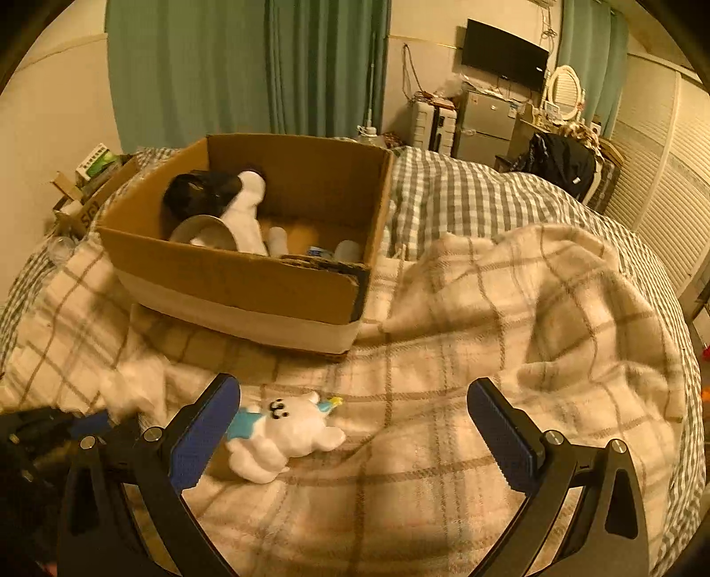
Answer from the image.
**Where in the image can you see the soft cream checked blanket? Write "n/a" for anything that's not in the picture.**
[489, 355]

**how far away is the white plush toy located at [287, 437] from the camera in this shot
Tell me briefly. Write "n/a" for anything that's not in the picture.**
That's 13.3 centimetres.

